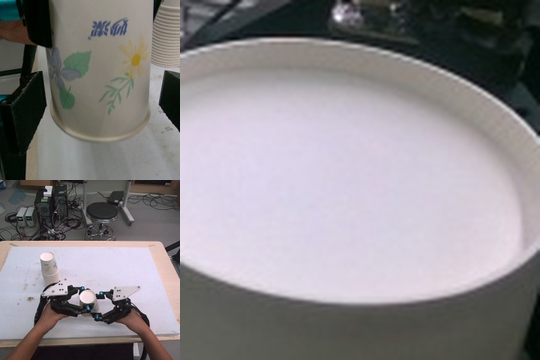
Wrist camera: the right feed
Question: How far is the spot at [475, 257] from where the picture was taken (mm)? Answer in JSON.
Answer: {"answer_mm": 84}

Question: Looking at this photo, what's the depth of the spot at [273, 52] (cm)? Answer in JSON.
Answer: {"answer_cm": 11}

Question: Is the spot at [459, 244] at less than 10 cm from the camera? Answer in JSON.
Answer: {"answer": true}

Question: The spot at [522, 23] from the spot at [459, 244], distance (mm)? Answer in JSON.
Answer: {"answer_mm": 106}

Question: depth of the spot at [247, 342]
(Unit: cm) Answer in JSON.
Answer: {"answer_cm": 7}

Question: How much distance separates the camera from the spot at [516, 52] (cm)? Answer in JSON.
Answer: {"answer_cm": 17}

